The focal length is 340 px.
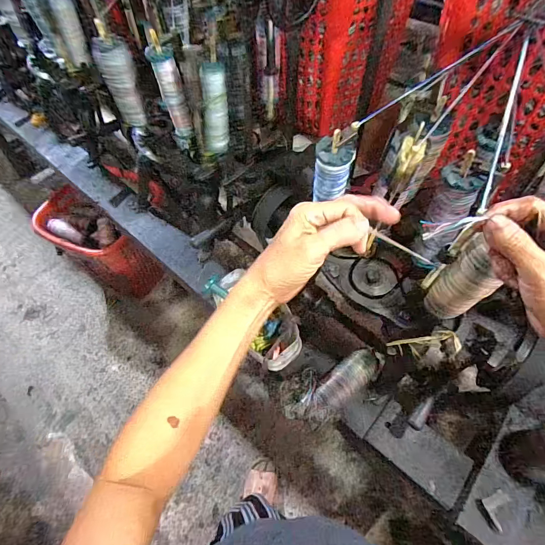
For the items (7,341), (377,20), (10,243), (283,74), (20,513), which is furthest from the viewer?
(10,243)

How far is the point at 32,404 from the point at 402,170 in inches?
54.36

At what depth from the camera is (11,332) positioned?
1.33 metres

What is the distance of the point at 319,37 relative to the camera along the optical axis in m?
0.73

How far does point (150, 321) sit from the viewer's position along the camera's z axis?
137.7 centimetres

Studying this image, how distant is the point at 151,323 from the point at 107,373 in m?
0.24

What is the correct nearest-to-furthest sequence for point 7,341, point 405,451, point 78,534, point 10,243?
1. point 78,534
2. point 405,451
3. point 7,341
4. point 10,243

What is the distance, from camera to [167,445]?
28.7cm

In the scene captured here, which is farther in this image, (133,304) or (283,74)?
(133,304)

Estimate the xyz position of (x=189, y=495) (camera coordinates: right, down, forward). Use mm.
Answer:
(-254, 682, 1055)

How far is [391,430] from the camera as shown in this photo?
57.9 cm

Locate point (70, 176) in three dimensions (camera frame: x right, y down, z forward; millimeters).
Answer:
(-537, -256, 914)

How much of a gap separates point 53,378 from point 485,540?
1.33m

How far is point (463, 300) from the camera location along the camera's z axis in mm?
399

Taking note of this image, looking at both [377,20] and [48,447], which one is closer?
[377,20]

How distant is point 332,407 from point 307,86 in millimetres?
713

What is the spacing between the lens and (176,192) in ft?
2.42

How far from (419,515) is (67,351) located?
128.4cm

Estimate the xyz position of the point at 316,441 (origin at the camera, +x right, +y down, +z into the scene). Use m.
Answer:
(0.144, 0.550, 1.118)

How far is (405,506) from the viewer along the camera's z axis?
3.305 feet

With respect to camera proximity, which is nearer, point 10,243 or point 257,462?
point 257,462

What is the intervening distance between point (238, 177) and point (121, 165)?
0.49 metres

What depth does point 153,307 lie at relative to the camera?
1.38 meters
